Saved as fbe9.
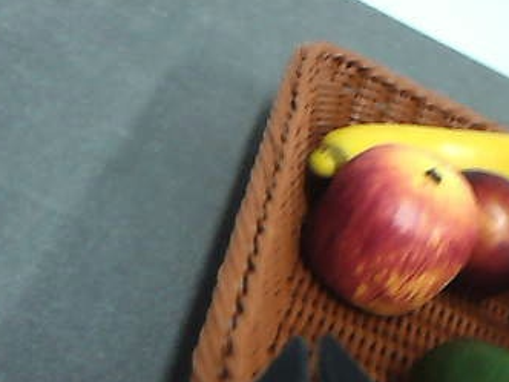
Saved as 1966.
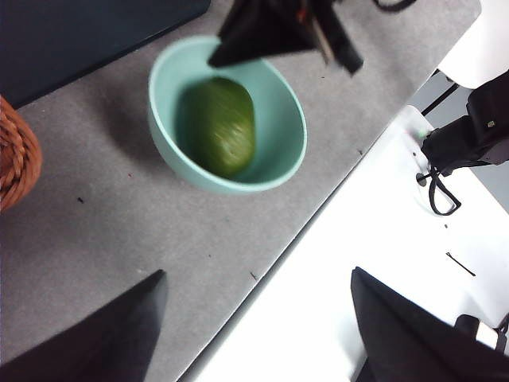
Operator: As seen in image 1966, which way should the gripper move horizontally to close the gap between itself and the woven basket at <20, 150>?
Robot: left
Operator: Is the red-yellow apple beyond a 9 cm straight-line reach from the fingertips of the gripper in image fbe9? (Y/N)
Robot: Y
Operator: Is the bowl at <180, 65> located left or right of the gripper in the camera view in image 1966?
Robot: left
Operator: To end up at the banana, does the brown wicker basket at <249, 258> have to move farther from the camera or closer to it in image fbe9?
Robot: farther
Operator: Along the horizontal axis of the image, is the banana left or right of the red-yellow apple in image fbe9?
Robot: right
